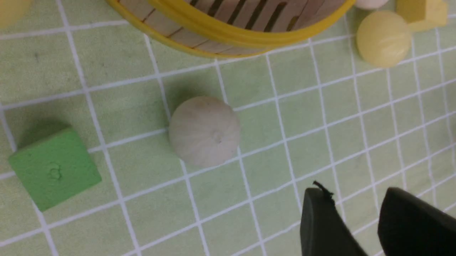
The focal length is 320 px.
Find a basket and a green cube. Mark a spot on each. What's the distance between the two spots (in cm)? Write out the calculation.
Basket: pixel (225, 28), depth: about 17.8 cm
Green cube: pixel (54, 167), depth: about 17.1 cm
Difference across the image: about 11.8 cm
Depth difference = 17.8 - 17.1 = 0.7 cm
Total distance = sqrt(difference across the image^2 + depth difference^2) = sqrt(11.8^2 + 0.7^2) = 11.8 cm
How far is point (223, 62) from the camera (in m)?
0.249
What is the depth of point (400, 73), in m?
0.340
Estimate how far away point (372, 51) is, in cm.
29.6
